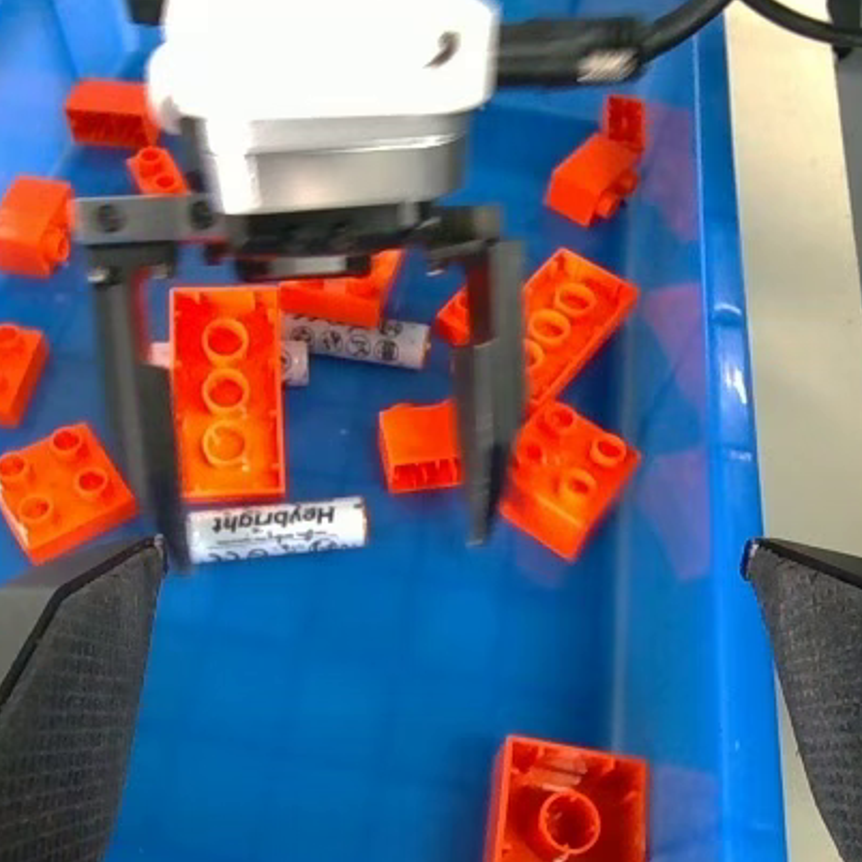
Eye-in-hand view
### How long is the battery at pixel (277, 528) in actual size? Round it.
It's 0.04 m long.

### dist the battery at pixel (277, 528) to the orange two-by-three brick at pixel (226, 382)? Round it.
Around 0.04 m, point to point.

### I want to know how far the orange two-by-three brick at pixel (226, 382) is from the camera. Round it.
0.22 m, roughly.

